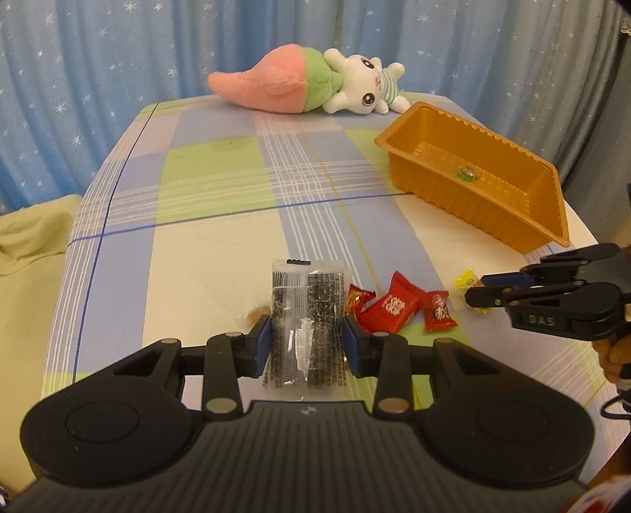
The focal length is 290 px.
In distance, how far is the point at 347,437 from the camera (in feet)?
0.168

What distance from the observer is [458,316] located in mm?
255

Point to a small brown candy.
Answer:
[252,313]

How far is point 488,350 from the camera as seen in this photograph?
0.756ft

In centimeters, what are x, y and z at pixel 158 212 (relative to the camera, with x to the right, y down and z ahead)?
(-18.3, -4.7, 32.7)

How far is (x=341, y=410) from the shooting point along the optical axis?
0.194 feet

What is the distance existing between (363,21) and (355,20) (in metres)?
0.031

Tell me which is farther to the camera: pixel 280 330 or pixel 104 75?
pixel 104 75

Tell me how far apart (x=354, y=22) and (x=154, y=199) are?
618 millimetres

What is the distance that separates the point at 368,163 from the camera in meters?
0.410

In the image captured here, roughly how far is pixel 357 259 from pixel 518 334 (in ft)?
0.637

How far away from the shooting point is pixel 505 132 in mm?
806

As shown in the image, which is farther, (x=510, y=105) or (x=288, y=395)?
(x=510, y=105)

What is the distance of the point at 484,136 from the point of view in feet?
1.294

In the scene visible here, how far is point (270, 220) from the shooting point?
0.327m

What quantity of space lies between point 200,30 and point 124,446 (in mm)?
752

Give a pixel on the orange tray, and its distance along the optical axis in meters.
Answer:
[512,220], 0.281 meters

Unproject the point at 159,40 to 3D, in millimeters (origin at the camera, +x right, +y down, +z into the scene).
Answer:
(-343, -485, 487)

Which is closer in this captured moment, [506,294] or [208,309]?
[506,294]
